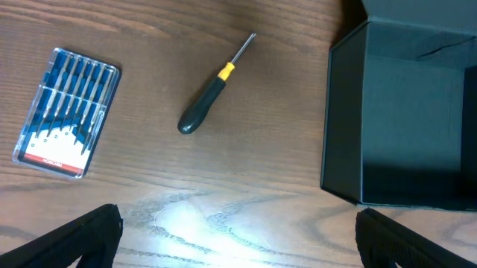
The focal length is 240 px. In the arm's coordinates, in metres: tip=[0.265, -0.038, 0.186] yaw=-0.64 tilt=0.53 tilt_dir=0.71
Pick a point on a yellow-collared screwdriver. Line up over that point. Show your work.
Yellow-collared screwdriver: pixel (192, 117)
Where the gripper would land: (217, 172)
Offset right in the image ~ -0.029 m
Offset up in the image ~ 0.063 m
Image right, in the arm's axes = (cos(yaw), sin(yaw)) = (cos(-0.64), sin(-0.64)) = (0.802, -0.597)
Image up, in the arm's axes = (-sin(yaw), cos(yaw)) = (0.597, 0.802)
Move = offset right * image right + offset up * image up = -0.029 * (0.802, -0.597) + 0.063 * (0.597, 0.802) = (0.014, 0.068) m
Target = tip + move = (0.265, -0.038) + (0.014, 0.068) = (0.279, 0.030) m
Distance to move = sqrt(0.014**2 + 0.068**2) = 0.069 m
Lined up to begin with (within 0.02 m)? 0.069 >= 0.02, so no
